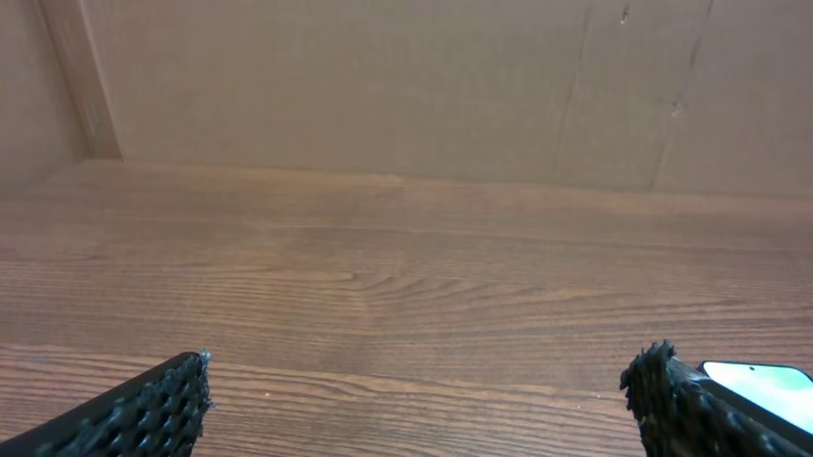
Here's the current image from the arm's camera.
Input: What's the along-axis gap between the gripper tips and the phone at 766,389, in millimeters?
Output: Roughly 141 millimeters.
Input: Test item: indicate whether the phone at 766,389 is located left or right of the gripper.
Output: Right.
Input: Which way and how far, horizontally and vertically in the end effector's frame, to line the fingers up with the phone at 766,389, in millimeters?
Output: 255 millimeters right / 158 millimeters down.
